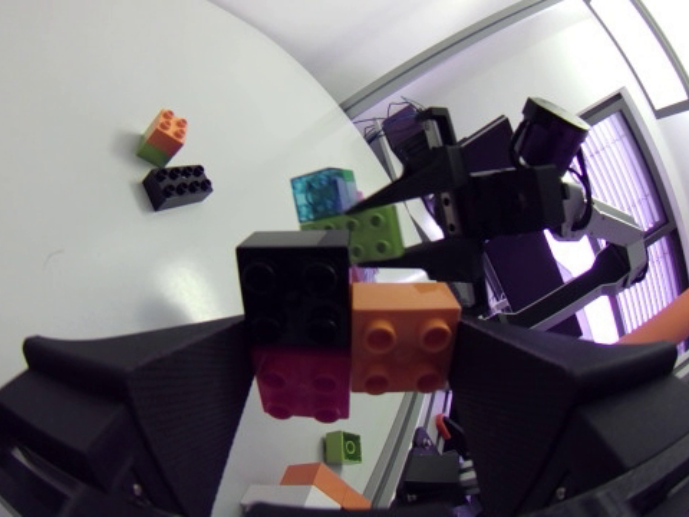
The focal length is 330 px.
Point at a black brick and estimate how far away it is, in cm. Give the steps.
Position in the image: (296, 287)
Endpoints: (241, 290), (350, 290)
Span in pixels = 350 - 241 = 109 px
Real span ≈ 3.3 cm
Depth = focal length · real span / span in pixels = 330 · 3.3 / 109 = 10.0 cm
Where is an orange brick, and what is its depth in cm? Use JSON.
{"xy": [404, 335], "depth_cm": 9.5}
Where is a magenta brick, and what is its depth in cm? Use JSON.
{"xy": [303, 385], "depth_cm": 9.9}
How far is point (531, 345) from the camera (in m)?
0.06
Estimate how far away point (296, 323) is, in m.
0.10
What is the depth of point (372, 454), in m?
0.31
